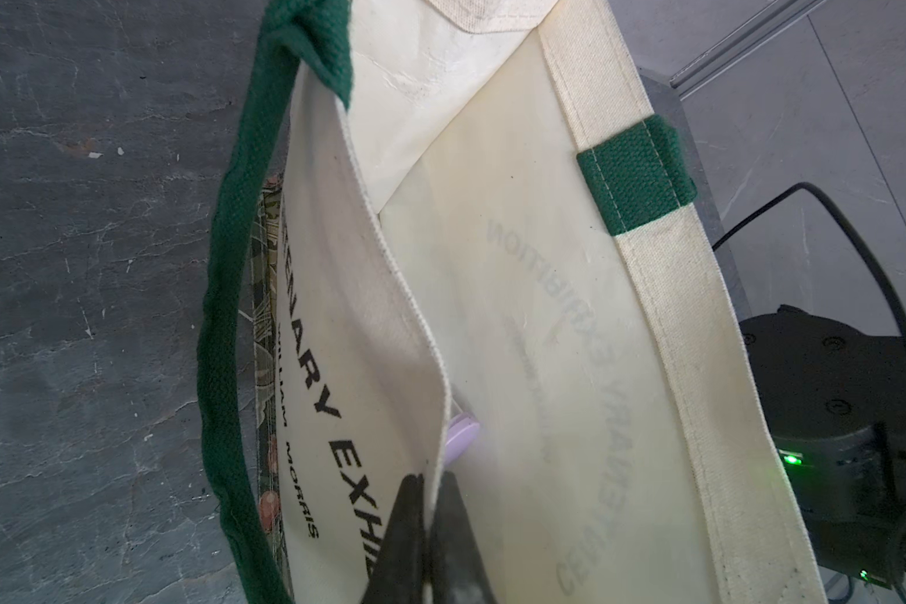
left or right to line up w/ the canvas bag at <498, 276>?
Right
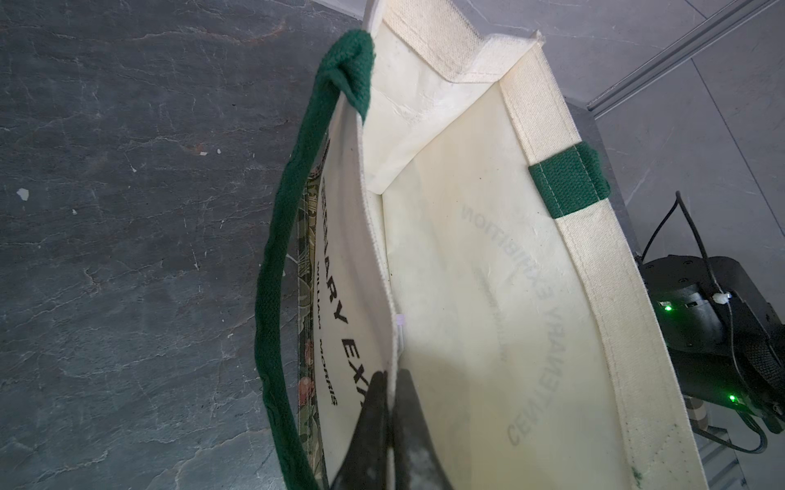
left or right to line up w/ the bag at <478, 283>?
Right
